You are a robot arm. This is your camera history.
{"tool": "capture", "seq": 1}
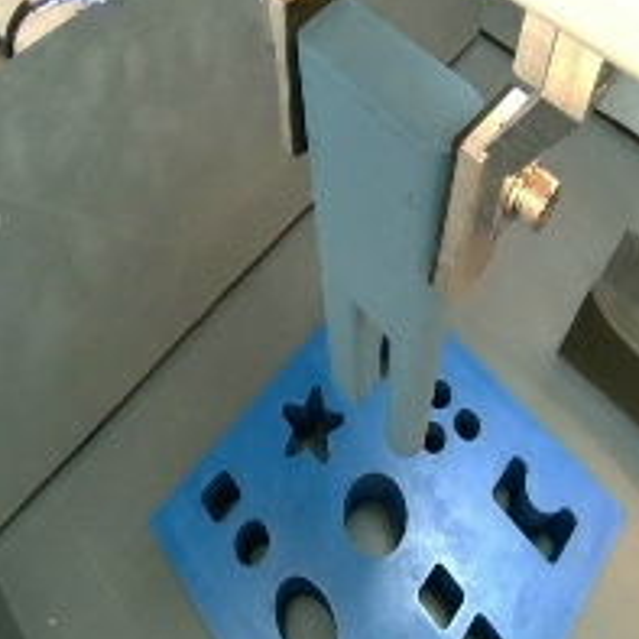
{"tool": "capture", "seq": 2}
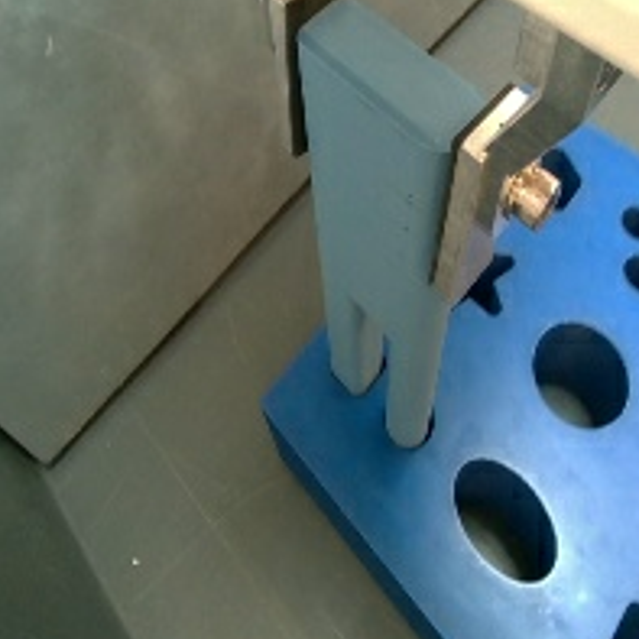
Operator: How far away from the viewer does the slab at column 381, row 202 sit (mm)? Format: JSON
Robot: {"value_mm": 139}
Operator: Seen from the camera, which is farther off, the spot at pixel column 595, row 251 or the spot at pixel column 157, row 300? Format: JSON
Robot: {"value": "spot at pixel column 157, row 300"}
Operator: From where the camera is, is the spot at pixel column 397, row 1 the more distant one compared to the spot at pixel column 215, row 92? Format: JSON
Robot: {"value": true}
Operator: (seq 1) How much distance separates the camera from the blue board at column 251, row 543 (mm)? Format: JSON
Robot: {"value_mm": 371}
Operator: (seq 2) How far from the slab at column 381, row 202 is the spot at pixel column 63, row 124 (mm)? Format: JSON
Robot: {"value_mm": 233}
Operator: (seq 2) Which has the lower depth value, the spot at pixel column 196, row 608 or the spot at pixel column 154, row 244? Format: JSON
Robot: {"value": "spot at pixel column 196, row 608"}
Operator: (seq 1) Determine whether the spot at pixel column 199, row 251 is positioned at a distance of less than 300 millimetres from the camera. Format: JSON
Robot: {"value": false}
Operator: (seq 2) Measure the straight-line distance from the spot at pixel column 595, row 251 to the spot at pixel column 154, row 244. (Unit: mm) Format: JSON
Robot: {"value_mm": 258}
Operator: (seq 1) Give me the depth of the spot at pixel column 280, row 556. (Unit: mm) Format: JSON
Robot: {"value_mm": 338}
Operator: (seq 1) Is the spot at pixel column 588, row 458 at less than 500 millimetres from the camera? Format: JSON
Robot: {"value": true}
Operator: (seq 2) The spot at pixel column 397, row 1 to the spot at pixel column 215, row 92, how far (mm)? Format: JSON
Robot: {"value_mm": 165}
